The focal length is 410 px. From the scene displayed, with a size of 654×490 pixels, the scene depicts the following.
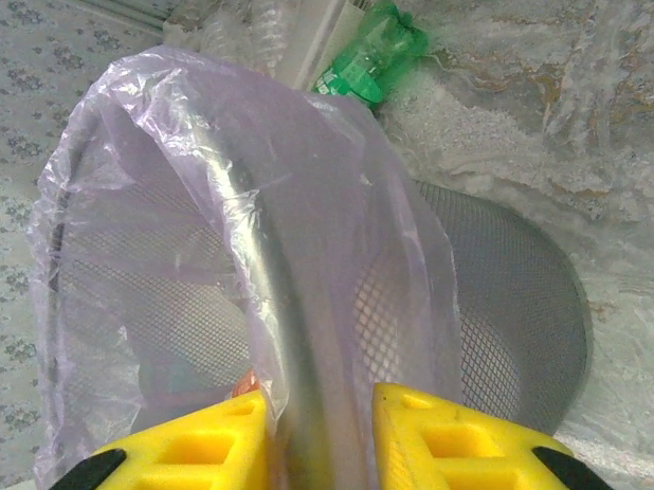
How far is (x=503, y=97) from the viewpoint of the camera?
33.0cm

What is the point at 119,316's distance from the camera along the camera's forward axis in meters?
0.275

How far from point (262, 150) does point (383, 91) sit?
328 mm

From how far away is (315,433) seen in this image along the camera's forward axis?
75mm

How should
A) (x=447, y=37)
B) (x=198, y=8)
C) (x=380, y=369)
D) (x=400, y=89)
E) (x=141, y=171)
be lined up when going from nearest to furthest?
(x=380, y=369)
(x=141, y=171)
(x=447, y=37)
(x=400, y=89)
(x=198, y=8)

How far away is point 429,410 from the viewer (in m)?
0.077

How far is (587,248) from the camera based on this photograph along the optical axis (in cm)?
28.7

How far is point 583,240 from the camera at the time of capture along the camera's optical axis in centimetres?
28.8

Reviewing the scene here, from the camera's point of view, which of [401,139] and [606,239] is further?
[401,139]

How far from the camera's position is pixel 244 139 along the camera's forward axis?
100 millimetres

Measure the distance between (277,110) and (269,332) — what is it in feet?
0.225

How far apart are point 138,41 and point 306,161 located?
0.911 meters

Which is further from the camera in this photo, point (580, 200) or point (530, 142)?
point (530, 142)

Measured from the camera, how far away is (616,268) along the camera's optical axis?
0.900 ft

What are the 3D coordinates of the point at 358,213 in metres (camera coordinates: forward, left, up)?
(0.118, -0.009, 0.009)

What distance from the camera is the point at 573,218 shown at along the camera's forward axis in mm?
293

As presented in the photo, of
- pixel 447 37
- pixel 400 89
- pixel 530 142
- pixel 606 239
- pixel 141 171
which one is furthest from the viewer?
pixel 400 89

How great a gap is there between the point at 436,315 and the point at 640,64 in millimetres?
253

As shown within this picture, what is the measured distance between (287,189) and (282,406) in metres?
0.047

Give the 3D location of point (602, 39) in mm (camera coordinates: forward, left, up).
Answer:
(281, -188, 140)

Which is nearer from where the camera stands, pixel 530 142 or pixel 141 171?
pixel 141 171

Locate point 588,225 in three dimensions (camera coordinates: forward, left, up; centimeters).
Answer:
(28.6, -18.2, 1.3)
